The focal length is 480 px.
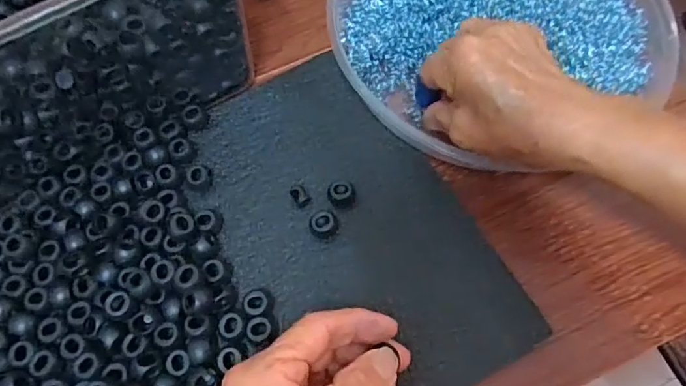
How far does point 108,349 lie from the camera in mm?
278

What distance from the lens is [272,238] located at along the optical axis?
1.034 feet

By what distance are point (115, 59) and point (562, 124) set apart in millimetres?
250

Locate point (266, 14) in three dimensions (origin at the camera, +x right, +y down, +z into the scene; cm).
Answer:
(-6.6, -15.3, 41.5)

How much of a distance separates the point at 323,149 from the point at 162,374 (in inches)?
6.78

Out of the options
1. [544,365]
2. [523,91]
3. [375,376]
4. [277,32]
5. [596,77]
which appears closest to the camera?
[375,376]

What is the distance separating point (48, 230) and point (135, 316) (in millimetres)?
91

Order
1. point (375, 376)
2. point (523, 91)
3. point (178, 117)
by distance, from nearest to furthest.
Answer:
point (375, 376) → point (523, 91) → point (178, 117)

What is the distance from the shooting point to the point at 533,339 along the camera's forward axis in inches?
11.12

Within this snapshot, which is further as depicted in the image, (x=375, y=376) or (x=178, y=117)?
(x=178, y=117)

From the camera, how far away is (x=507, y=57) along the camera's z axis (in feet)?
0.85

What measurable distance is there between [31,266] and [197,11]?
0.621ft

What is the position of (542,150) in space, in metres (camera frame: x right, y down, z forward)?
(0.103, -0.022, 0.250)

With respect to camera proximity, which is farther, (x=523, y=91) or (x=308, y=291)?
(x=308, y=291)

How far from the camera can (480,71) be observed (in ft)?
0.83

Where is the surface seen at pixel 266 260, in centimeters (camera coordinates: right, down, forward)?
(-4.9, 4.3, 30.9)

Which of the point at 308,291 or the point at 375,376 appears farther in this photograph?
the point at 308,291

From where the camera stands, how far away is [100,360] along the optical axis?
278mm

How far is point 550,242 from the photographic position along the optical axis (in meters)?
0.32

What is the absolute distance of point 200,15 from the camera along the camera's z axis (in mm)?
293

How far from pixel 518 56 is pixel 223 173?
20.2 cm

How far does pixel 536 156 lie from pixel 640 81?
0.433 feet

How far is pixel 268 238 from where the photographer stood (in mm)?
316
